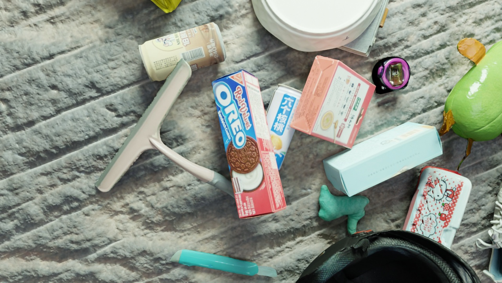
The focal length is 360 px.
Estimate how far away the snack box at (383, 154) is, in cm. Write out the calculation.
Edges: (328, 180), (436, 130)
Real size ≈ 19.7 cm
Size in the image = √((436 − 328)² + (180 − 130)²) = 119 px
Depth = focal length × real size ÷ size in the image = 360 × 19.7 ÷ 119 = 59.6 cm
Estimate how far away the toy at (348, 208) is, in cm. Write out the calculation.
Edges: (318, 200), (364, 214)
Real size ≈ 8.3 cm
Size in the image = √((364 − 318)² + (214 − 200)²) = 48 px
Depth = focal length × real size ÷ size in the image = 360 × 8.3 ÷ 48 = 62.3 cm
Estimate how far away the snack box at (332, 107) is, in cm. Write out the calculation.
Edges: (340, 61), (313, 136)
Real size ≈ 12.5 cm
Size in the image = √((340 − 313)² + (136 − 61)²) = 80 px
Depth = focal length × real size ÷ size in the image = 360 × 12.5 ÷ 80 = 56.2 cm
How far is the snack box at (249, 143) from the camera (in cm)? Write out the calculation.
Edges: (232, 73), (263, 214)
Real size ≈ 21.1 cm
Size in the image = √((263 − 232)² + (214 − 73)²) = 144 px
Depth = focal length × real size ÷ size in the image = 360 × 21.1 ÷ 144 = 52.8 cm
